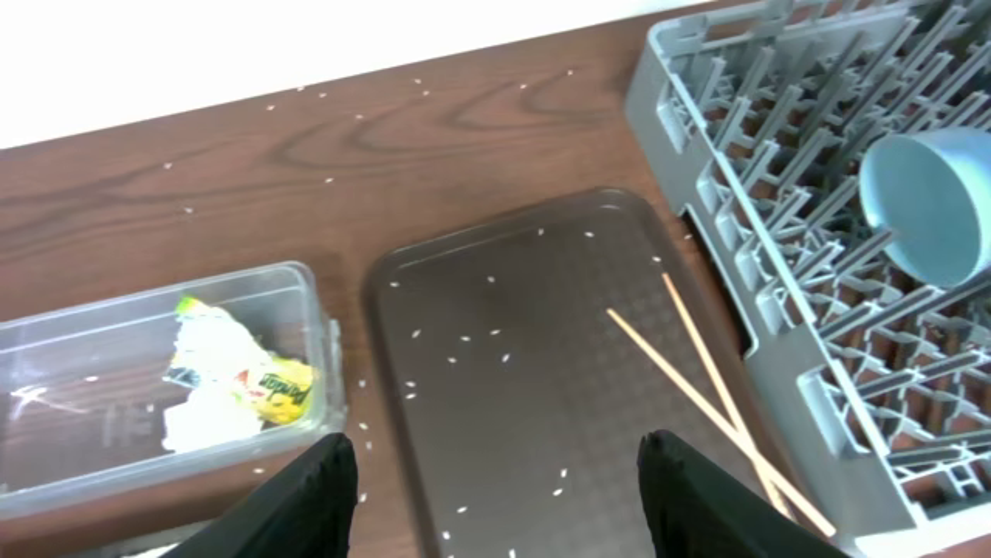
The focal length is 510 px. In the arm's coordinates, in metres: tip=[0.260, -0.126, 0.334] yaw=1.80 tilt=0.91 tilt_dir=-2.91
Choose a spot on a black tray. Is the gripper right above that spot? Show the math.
Black tray: at (548, 411)
Where the gripper would land: (494, 508)
Offset right in the picture ≈ 0.046 m
Offset up in the picture ≈ 0.077 m
Picture right, in the arm's axes = (cos(yaw), sin(yaw)) = (cos(1.80), sin(1.80)) = (-0.227, 0.974)
Picture up, in the arm's axes = (-sin(yaw), cos(yaw)) = (-0.974, -0.227)
Move = offset right · picture right + offset up · picture up = 0.046 · (-0.227, 0.974) + 0.077 · (-0.974, -0.227) = (-0.085, 0.027) m
New position = tip + move = (0.260, -0.126) + (-0.085, 0.027) = (0.175, -0.099) m
Distance to move = √((-0.085)² + 0.027²) = 0.089 m
Lined up (within 0.02 m)? 0.089 ≥ 0.02, so no
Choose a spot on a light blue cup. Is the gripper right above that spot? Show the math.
Light blue cup: at (923, 169)
Where the gripper would land: (494, 508)
Offset right in the picture ≈ 0.305 m
Offset up in the picture ≈ 0.219 m
Picture right, in the arm's axes = (cos(yaw), sin(yaw)) = (cos(1.80), sin(1.80)) = (-0.227, 0.974)
Picture up, in the arm's axes = (-sin(yaw), cos(yaw)) = (-0.974, -0.227)
Move = offset right · picture right + offset up · picture up = 0.305 · (-0.227, 0.974) + 0.219 · (-0.974, -0.227) = (-0.283, 0.247) m
New position = tip + move = (0.260, -0.126) + (-0.283, 0.247) = (-0.023, 0.121) m
Distance to move = √((-0.283)² + 0.247²) = 0.376 m
Lined up (within 0.02 m)? 0.376 ≥ 0.02, so no
